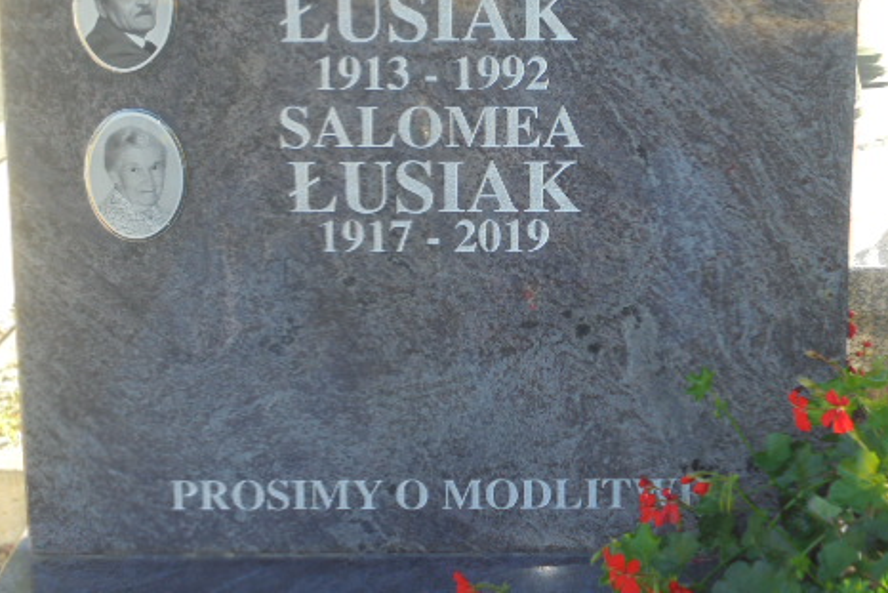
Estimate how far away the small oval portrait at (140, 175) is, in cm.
179.0
